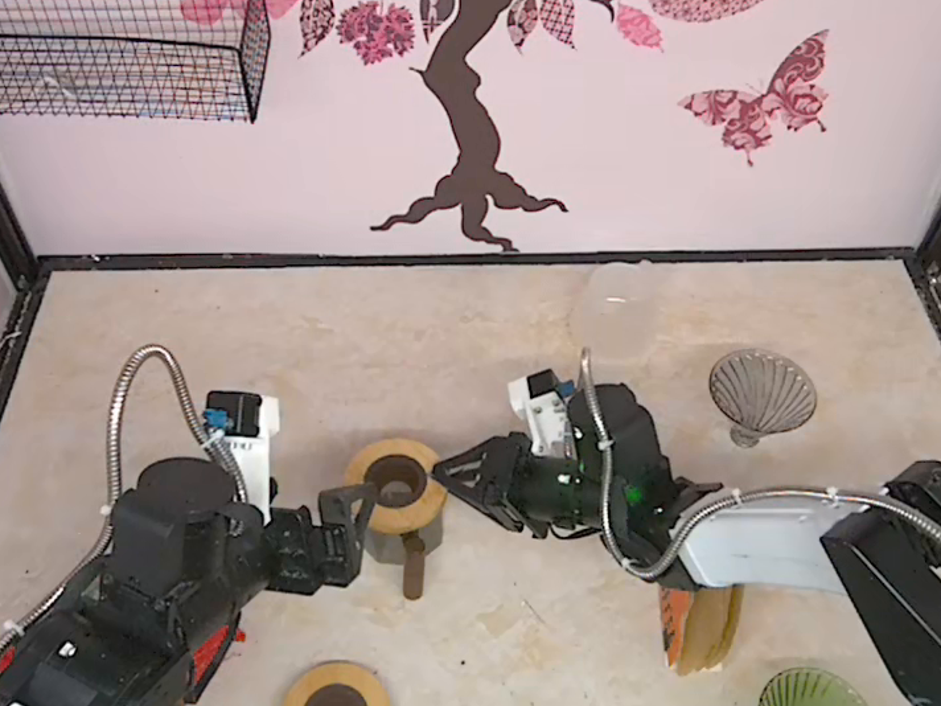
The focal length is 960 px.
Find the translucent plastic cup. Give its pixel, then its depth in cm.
(620, 307), 115.3 cm
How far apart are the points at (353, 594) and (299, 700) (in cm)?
12.2
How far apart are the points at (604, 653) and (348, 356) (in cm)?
44.9
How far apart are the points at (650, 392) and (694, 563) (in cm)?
42.7
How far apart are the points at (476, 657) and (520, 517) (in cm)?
15.9
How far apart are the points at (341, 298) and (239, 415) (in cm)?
56.4
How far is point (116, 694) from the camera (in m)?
0.514
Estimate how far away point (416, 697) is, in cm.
88.1
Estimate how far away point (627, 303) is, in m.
1.151
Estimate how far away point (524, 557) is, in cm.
96.7
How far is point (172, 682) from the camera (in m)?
0.552
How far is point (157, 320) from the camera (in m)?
1.175
